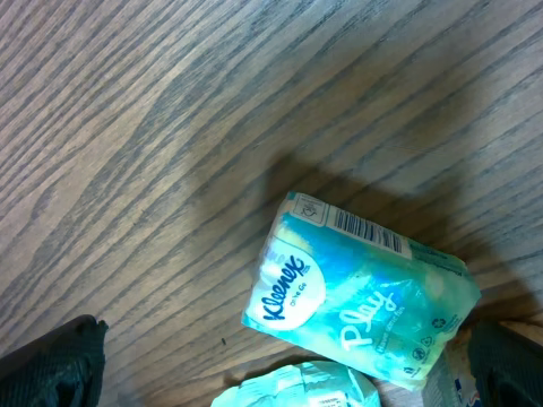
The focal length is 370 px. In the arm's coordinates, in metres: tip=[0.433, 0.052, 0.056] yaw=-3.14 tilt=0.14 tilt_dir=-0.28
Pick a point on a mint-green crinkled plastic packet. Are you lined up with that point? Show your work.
Mint-green crinkled plastic packet: pixel (364, 297)
Going straight down, the gripper lands at: (308, 265)
Gap right in the picture ≈ 0.020 m
Gap up in the picture ≈ -0.011 m
Picture right, in the arm's axes = (cos(yaw), sin(yaw)) = (cos(-3.14), sin(-3.14)) = (-1.000, -0.002)
Picture up, in the arm's axes = (-sin(yaw), cos(yaw)) = (0.002, -1.000)
Move = gap right · picture right + gap up · picture up = 0.020 · (-1.000, -0.002) + (-0.011) · (0.002, -1.000) = (-0.020, 0.011) m
Target = tip + move = (0.433, 0.052) + (-0.020, 0.011) = (0.413, 0.063) m
Length of the move = √((-0.020)² + 0.011²) = 0.023 m
Lined up (within 0.02 m)? 0.023 ≥ 0.02, so no
